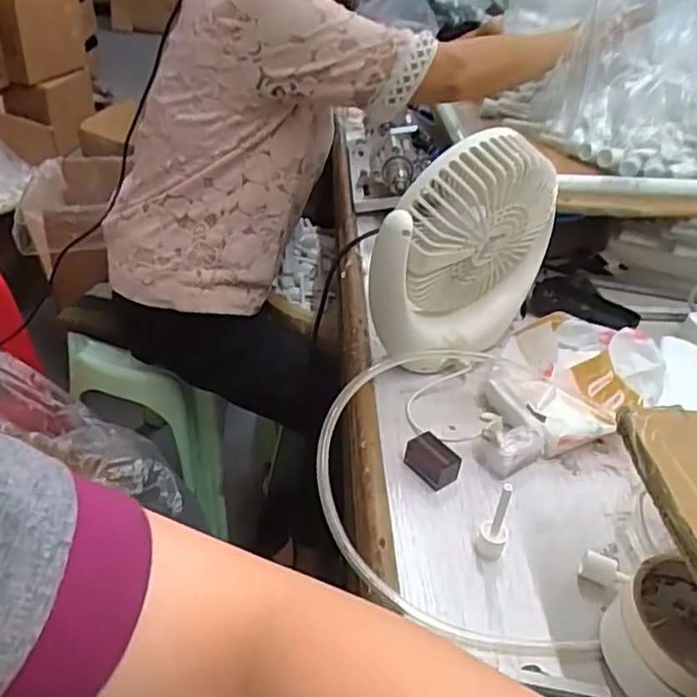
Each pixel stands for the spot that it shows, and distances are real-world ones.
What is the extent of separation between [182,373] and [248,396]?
11.2cm

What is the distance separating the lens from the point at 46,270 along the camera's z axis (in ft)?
4.671

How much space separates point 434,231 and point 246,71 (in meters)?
0.411

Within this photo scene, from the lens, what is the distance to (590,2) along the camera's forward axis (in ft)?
3.182

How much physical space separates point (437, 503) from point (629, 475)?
167 millimetres

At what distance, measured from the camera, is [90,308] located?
1.090m

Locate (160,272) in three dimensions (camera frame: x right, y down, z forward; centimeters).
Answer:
(-25.7, -10.4, 88.8)

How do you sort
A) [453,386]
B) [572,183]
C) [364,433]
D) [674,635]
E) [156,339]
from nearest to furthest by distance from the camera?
1. [674,635]
2. [364,433]
3. [453,386]
4. [572,183]
5. [156,339]

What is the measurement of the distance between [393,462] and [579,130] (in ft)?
1.590

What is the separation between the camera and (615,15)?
791 mm

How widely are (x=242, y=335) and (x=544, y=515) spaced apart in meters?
0.542

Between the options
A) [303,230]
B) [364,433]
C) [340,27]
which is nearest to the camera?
[364,433]

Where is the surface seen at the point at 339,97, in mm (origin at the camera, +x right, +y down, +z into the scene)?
(-11, -306, 790)

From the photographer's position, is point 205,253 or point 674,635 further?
point 205,253

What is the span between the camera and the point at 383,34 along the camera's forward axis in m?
0.734

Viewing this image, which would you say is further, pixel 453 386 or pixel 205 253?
pixel 205 253

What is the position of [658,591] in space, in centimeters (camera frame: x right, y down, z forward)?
(19.9, 15.6, 41.8)

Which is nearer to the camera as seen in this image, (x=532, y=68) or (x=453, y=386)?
(x=453, y=386)

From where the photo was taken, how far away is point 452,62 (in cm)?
70.9

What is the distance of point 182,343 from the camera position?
93.8 cm

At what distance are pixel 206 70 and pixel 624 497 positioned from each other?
2.210ft

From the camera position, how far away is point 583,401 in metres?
0.552

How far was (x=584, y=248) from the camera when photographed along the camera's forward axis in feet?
2.763
